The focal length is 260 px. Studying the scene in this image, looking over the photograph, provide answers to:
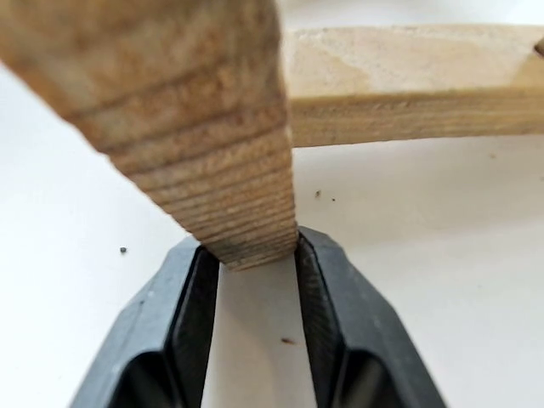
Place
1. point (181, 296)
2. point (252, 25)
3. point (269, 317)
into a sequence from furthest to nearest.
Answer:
point (269, 317), point (181, 296), point (252, 25)

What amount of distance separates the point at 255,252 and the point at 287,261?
17 millimetres

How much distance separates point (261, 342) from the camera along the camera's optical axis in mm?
85

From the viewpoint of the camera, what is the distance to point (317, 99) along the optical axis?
0.261ft

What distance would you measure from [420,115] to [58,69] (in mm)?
97

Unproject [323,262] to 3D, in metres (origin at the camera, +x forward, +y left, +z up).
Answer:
(0.068, -0.015, -0.012)

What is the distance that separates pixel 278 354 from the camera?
0.275 ft

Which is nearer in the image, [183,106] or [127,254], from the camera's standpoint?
[183,106]

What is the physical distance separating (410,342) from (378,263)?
4.6 cm

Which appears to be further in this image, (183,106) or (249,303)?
(249,303)

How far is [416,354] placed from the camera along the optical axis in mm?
53

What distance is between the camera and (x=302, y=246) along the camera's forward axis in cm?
7.9

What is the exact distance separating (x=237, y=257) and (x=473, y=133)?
0.101m

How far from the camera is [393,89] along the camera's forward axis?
8.1 cm

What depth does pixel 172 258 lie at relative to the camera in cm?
7.1

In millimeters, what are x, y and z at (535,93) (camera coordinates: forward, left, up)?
(84, -90, 42)

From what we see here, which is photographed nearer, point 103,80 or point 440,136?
point 103,80

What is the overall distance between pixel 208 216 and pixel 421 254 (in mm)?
84

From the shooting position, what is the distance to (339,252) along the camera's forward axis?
72mm

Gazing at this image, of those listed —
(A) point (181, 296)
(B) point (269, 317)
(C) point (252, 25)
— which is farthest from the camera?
(B) point (269, 317)

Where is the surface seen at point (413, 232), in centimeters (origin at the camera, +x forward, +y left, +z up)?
(10.4, -5.9, -0.5)

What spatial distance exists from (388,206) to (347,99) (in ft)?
0.162

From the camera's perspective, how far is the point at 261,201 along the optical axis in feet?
0.201
